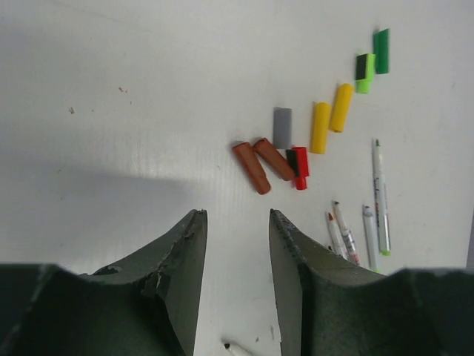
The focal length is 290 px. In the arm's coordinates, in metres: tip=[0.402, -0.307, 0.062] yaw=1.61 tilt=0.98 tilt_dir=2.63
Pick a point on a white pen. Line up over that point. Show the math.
White pen: pixel (379, 177)
Going straight down, the gripper lands at: (192, 203)
Offset right in the image ≈ 0.215 m
Offset up in the image ≈ 0.008 m
Image right, in the arm's axes = (cos(yaw), sin(yaw)) = (cos(1.61), sin(1.61)) = (-0.039, 0.999)
Image up, in the arm's axes = (-sin(yaw), cos(yaw)) = (-0.999, -0.039)
Move = offset right · image right + offset up · image up = 0.215 · (-0.039, 0.999) + 0.008 · (-0.999, -0.039) = (-0.016, 0.214) m
Goal = tip + move = (0.402, -0.307) + (-0.016, 0.214) = (0.386, -0.093) m
Distance to move = √((-0.016)² + 0.214²) = 0.215 m
Lined up already (within 0.02 m)? 0.215 ≥ 0.02, so no
